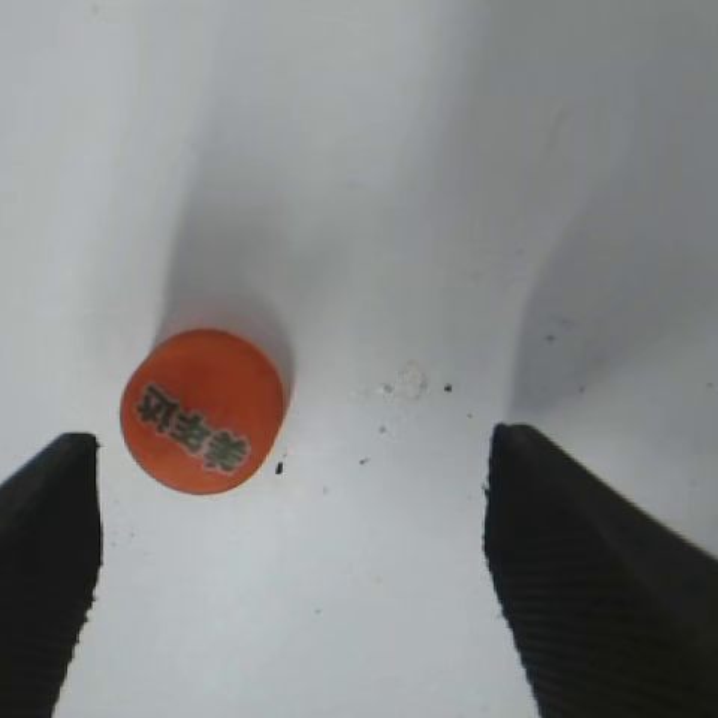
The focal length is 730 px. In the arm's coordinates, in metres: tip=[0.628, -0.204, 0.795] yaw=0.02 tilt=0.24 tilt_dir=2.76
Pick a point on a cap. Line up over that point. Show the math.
Cap: pixel (202, 409)
Spot straight below the gripper: (308, 452)
Error right in the image ≈ -0.016 m
Error up in the image ≈ 0.012 m
Image right, in the arm's axes = (cos(yaw), sin(yaw)) = (cos(0.02), sin(0.02)) = (1.000, 0.020)
Image up, in the arm's axes = (-sin(yaw), cos(yaw)) = (-0.020, 1.000)
Move = error right × image right + error up × image up = -0.016 × (1.000, 0.020) + 0.012 × (-0.020, 1.000) = (-0.016, 0.012) m
New position = tip + move = (0.628, -0.204) + (-0.016, 0.012) = (0.612, -0.192) m
Distance to move = √((-0.016)² + 0.012²) = 0.02000 m
Already lined up (within 0.02 m)? 0.02000 ≥ 0.02, so no
